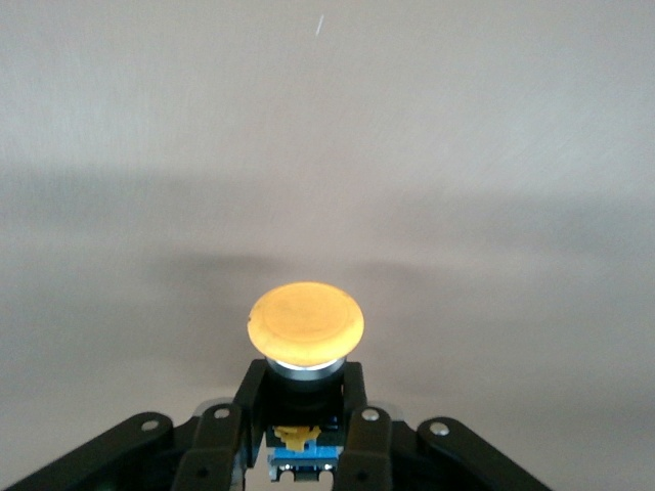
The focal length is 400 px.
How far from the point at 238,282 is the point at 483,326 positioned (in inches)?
6.00

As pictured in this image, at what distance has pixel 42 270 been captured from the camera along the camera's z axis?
231 millimetres

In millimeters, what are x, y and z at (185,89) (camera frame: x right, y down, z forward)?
(-79, -87, 214)

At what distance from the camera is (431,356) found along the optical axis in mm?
248

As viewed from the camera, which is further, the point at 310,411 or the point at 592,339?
the point at 592,339

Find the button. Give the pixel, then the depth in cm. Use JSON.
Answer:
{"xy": [306, 328], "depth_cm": 12.2}

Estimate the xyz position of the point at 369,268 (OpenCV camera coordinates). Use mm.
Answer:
(23, 11, 236)

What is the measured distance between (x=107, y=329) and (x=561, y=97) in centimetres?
29.7

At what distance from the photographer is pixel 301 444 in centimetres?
13.1

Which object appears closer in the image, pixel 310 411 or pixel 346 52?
pixel 310 411

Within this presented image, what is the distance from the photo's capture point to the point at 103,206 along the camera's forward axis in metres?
0.225

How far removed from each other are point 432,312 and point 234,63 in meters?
0.182

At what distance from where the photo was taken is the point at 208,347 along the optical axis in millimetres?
244

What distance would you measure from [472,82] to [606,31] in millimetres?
76

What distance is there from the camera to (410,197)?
229 millimetres

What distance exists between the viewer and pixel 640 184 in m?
0.230

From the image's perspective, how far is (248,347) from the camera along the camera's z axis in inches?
9.61

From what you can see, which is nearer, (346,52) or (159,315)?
(346,52)
